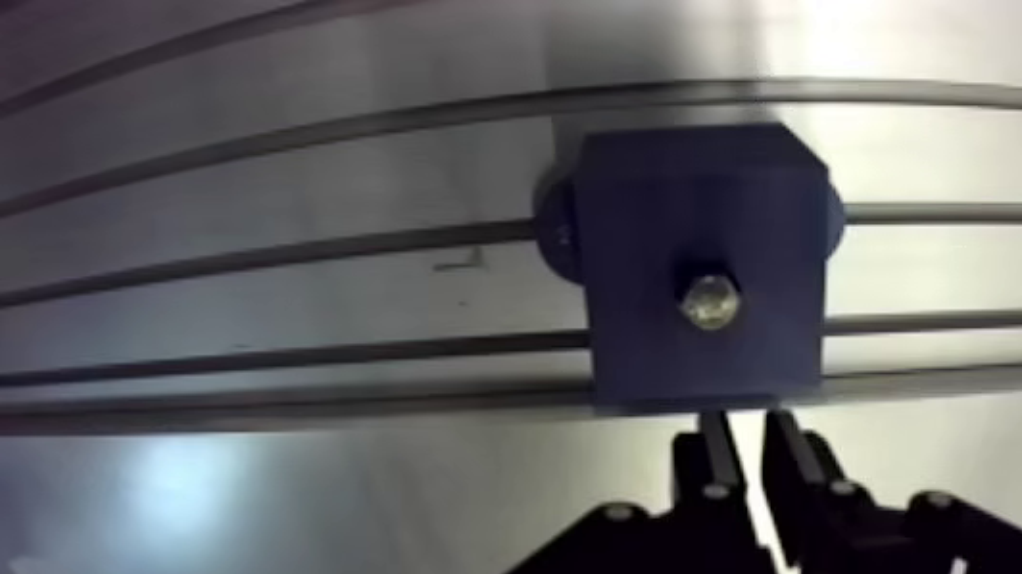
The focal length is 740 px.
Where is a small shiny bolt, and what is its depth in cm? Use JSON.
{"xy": [713, 302], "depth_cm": 21.2}
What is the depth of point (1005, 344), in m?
0.306
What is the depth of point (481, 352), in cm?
31.7
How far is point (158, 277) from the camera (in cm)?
30.0
